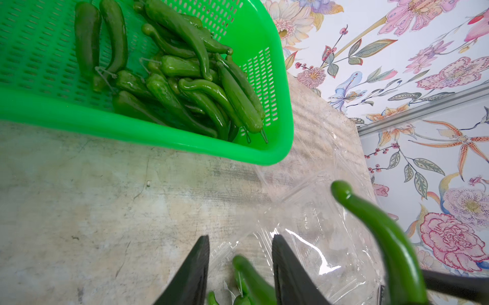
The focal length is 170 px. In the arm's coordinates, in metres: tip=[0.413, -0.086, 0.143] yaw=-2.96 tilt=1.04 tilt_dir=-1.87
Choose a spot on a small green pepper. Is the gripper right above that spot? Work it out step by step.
Small green pepper: pixel (250, 118)
Spot straight below the gripper: (168, 235)
Error right in the picture ≈ 0.045 m
Error up in the picture ≈ 0.118 m
Picture right, in the arm's axes = (cos(yaw), sin(yaw)) = (cos(-2.96), sin(-2.96)) = (-0.984, -0.181)
Picture up, in the arm's axes = (-sin(yaw), cos(yaw)) = (0.181, -0.984)
Move = error right × picture right + error up × picture up = 0.045 × (-0.984, -0.181) + 0.118 × (0.181, -0.984) = (-0.023, -0.124) m
Goal = tip + move = (0.413, -0.086) + (-0.023, -0.124) = (0.390, -0.210) m
Distance to move = √((-0.023)² + (-0.124)²) = 0.126 m
Lined up (within 0.02 m)? 0.126 ≥ 0.02, so no
